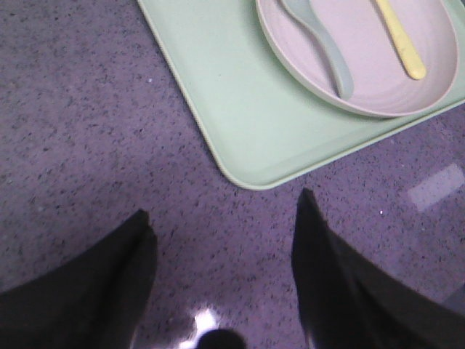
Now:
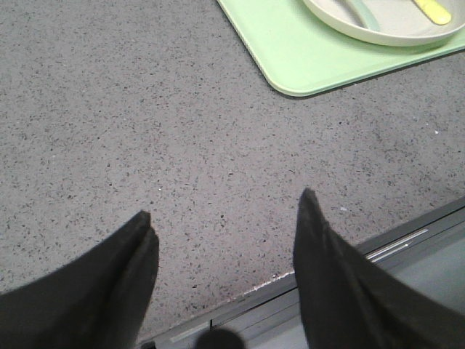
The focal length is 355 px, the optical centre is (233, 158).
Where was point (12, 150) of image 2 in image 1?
out of view
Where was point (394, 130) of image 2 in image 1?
[362, 233]
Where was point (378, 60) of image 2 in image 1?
[349, 129]
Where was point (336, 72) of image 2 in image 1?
[300, 146]
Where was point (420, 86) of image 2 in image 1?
[388, 165]
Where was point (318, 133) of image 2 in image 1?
[279, 242]
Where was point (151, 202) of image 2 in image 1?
out of view
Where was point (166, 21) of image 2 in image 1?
[69, 47]
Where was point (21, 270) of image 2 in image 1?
out of view
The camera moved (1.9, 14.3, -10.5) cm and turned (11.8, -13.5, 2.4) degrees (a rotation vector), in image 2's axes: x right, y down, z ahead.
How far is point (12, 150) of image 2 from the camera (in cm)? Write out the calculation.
Same point in image 1: out of view, so can't triangulate
Estimated depth ≈ 32.2 cm
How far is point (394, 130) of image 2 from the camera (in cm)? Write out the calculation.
Same point in image 1: (362, 233)
Lens distortion: small
Corrected for the turn = (362, 233) rotated by (-11.8, 13.5, -2.4) degrees = (488, 322)
Parallax in y = 322 − 130 = 192 px
Pixels from centre = 322 − 158 = 164 px
Depth = (focal length × move down − pixels from centre × move ahead) ÷ parallax = (355 × 14.3 − 164 × (-10.5)) ÷ 192 = (5076.5 − (-1722)) ÷ 192 = 6798.5 ÷ 192 = 35.4 cm
